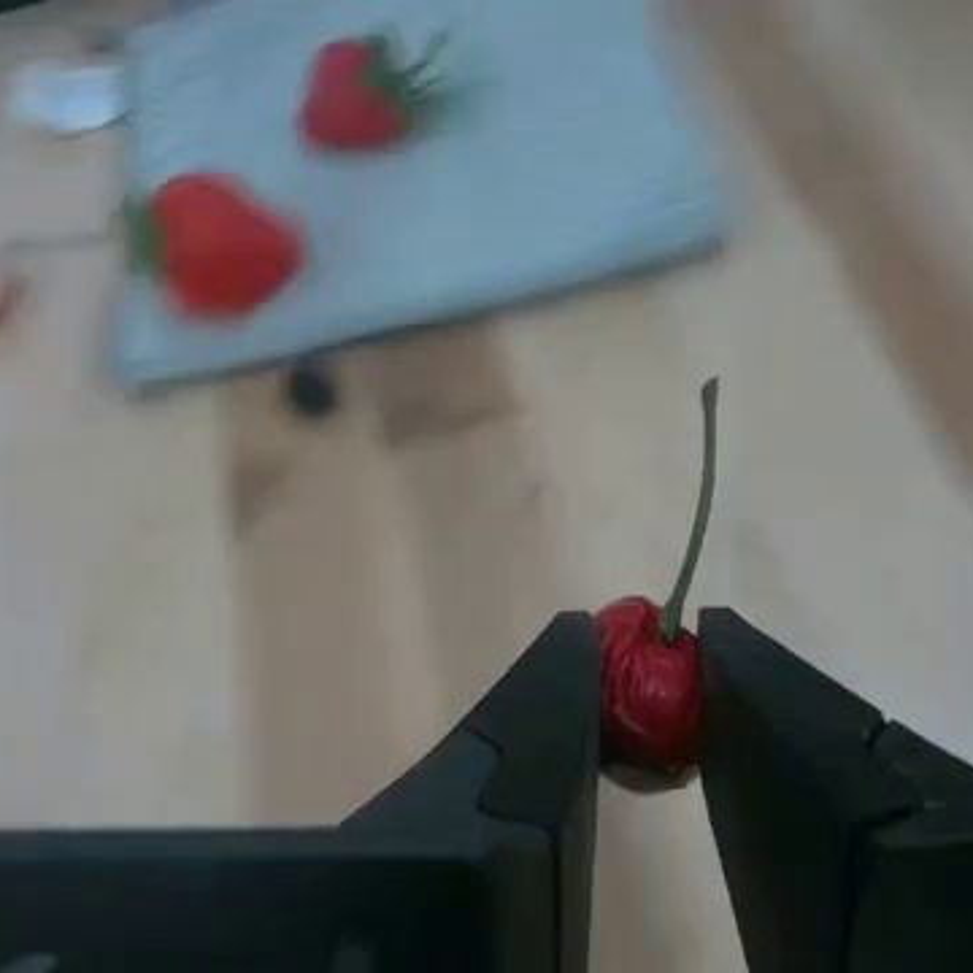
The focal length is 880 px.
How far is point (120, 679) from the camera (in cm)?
21.0
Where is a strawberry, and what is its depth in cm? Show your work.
Position in the image: (217, 244)
Endpoints: (163, 282), (263, 204)
Size in the image = √((263 - 163)² + (282 - 204)²) = 127 px
Physical size ≈ 3.5 cm
Distance = focal length · physical size / size in the image = 880 · 3.5 / 127 = 24.3 cm
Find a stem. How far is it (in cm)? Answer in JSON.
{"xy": [709, 390], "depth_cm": 22.4}
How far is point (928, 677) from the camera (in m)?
0.184
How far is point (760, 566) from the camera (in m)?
0.201
